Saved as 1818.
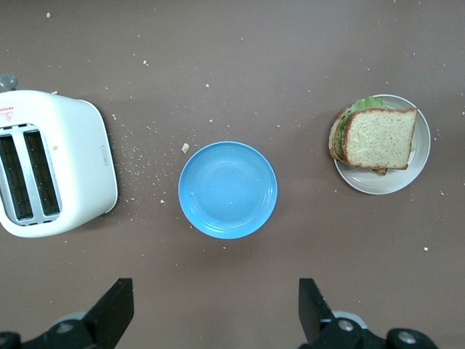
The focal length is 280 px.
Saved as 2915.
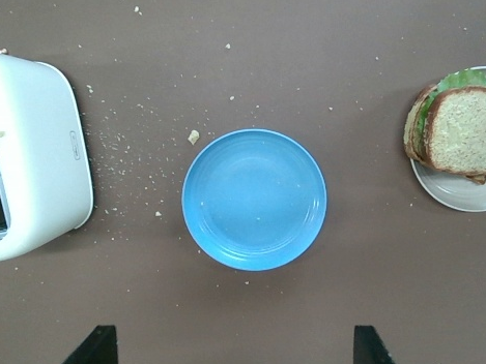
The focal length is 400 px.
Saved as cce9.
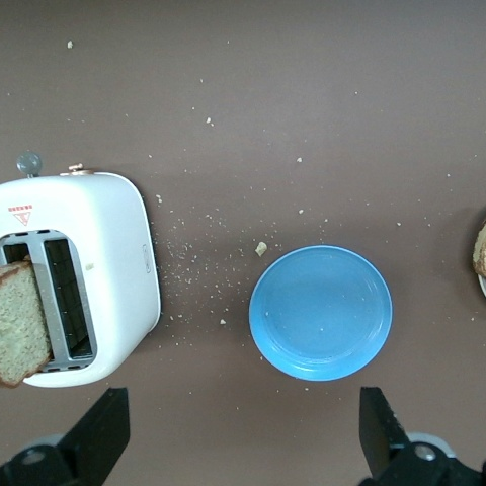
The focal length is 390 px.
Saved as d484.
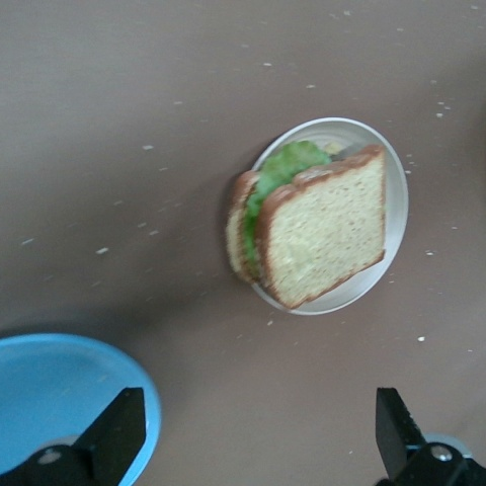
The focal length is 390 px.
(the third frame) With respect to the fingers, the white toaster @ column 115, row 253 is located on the left.
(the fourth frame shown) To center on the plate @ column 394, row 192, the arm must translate right.
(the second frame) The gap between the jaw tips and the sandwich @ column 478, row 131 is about 437 millimetres.
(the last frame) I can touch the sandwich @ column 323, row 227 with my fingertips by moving 40 millimetres to the right, 65 millimetres up and 162 millimetres forward.
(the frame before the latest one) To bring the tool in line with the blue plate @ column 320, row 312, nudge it right.
